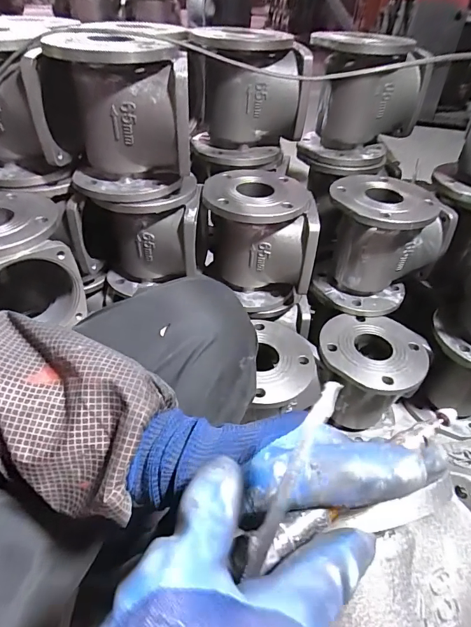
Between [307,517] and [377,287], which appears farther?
[377,287]

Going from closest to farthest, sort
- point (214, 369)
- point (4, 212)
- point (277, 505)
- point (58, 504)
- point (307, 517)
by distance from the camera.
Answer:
1. point (277, 505)
2. point (307, 517)
3. point (58, 504)
4. point (214, 369)
5. point (4, 212)

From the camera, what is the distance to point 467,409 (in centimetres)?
75.4

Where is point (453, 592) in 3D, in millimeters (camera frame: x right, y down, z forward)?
(139, 178, 248)

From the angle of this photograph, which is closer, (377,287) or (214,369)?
(214,369)

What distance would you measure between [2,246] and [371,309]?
1.955 feet

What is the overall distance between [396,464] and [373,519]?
4.3cm

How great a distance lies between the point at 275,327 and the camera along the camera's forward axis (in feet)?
2.304

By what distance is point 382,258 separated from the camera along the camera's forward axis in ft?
2.191

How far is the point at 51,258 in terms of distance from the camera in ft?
1.758

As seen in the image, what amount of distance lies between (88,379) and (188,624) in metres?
0.130

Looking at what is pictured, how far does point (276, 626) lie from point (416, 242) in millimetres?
645

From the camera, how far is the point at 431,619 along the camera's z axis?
0.236 metres

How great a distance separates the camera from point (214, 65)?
624 mm

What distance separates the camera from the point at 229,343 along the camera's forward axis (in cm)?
30.8

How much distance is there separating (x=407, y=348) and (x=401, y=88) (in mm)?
452

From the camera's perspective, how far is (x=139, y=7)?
110.7cm

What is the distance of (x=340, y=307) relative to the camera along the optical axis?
725 mm

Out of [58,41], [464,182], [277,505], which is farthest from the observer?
[464,182]

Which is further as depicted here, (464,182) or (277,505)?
(464,182)

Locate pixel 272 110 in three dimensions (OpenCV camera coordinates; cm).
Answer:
(6.6, -35.9, 68.9)

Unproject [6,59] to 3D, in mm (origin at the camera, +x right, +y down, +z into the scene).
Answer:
(-301, -335, 514)

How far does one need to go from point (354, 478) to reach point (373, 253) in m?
0.543
